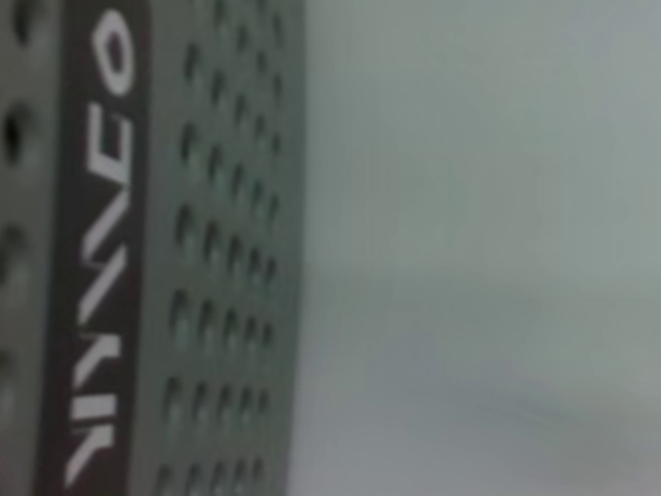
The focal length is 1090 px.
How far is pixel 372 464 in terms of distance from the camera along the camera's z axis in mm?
199

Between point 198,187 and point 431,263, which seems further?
point 431,263

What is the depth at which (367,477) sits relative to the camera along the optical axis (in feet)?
0.653

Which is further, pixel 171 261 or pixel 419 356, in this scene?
pixel 419 356

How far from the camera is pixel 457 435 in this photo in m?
0.197

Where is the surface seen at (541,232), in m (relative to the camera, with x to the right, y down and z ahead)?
(0.039, -0.003, 0.200)

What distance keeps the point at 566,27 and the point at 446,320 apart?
0.197 ft

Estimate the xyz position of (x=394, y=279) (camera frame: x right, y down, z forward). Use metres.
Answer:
(0.012, 0.006, 0.204)

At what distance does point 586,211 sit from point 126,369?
0.360ft

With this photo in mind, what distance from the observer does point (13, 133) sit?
9.2 cm

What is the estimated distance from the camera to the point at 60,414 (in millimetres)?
101

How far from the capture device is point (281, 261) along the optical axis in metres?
0.181

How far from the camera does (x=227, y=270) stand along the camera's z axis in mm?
150

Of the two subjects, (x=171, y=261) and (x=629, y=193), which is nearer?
(x=171, y=261)

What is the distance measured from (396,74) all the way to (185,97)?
0.273 feet

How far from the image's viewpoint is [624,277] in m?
0.196
